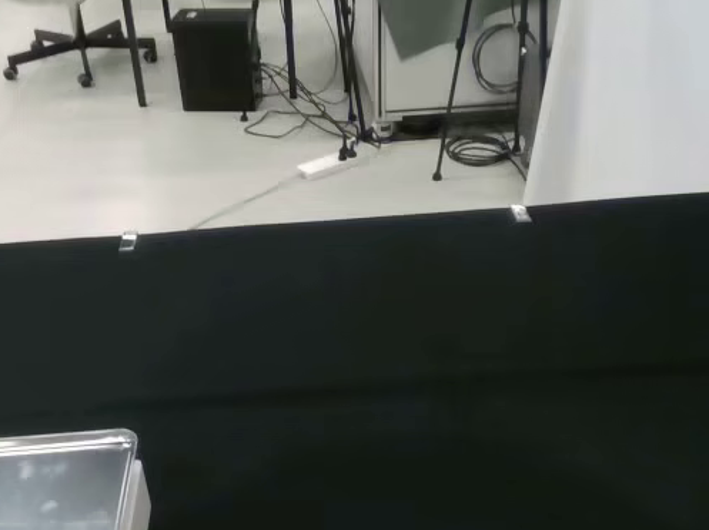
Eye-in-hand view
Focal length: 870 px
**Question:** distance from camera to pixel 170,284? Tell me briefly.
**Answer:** Estimated at 984 millimeters.

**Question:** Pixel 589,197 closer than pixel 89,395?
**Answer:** no

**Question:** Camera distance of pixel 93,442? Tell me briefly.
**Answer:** That's 665 millimeters.

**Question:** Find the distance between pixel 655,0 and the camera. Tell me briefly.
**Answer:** 1391 millimeters from the camera.

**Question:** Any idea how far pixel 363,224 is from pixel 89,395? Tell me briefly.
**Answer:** Best guess: 417 millimeters.

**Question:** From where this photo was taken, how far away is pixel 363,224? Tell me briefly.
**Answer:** It's 1096 millimeters away.

